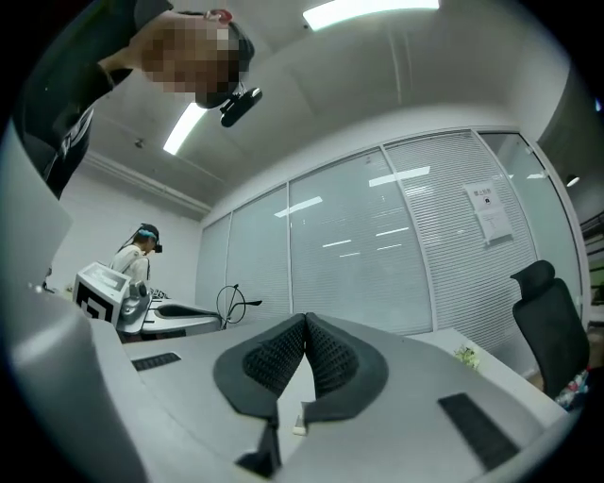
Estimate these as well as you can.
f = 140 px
Looking through the camera, the spot at (260, 191) is about 6.7 feet away.
Looking through the camera, the spot at (208, 272) is about 7.3 feet away.
Looking through the camera, the spot at (255, 157) is about 8.2 feet away.
Looking through the camera, the spot at (203, 298) is about 7.0 feet away.
Looking through the camera, the spot at (182, 292) is about 7.0 feet away.
